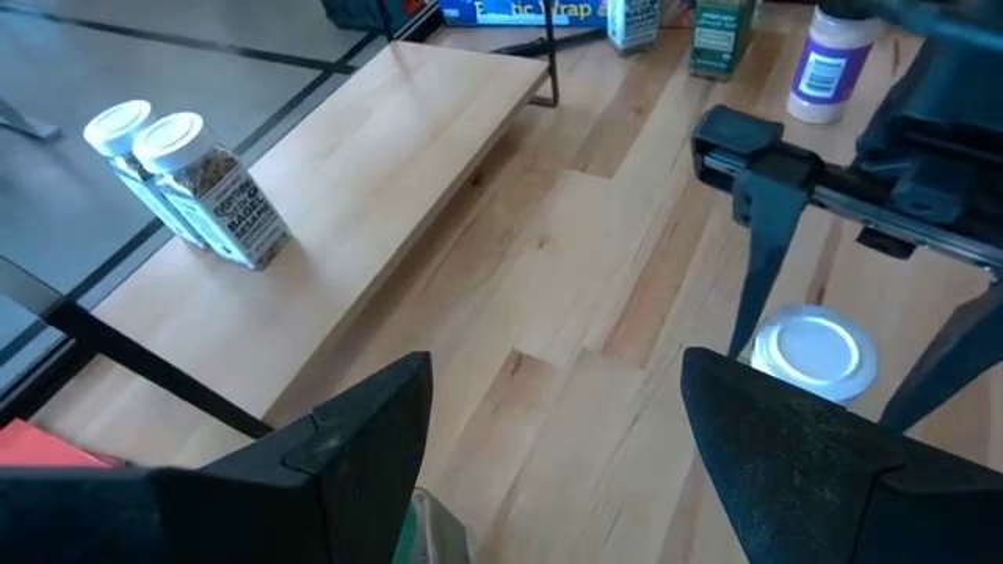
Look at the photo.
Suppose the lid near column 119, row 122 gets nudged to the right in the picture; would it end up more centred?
yes
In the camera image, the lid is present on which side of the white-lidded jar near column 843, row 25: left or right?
left
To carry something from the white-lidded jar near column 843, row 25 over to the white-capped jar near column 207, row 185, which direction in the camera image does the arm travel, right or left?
left
